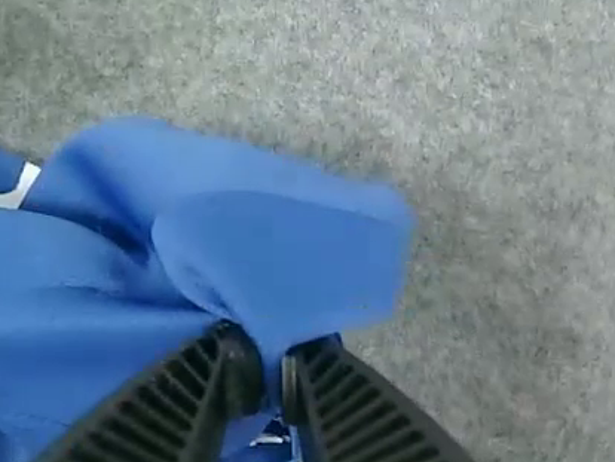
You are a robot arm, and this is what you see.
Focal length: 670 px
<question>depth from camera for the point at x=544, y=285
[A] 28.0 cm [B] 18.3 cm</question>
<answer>[A]</answer>
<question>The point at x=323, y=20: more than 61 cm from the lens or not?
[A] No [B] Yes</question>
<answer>[A]</answer>
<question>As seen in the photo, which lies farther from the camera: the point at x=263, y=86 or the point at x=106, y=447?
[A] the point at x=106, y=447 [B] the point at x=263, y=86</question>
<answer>[B]</answer>
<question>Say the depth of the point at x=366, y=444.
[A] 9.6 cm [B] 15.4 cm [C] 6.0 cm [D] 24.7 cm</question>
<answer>[A]</answer>
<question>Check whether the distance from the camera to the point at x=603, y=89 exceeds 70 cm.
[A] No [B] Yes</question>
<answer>[A]</answer>
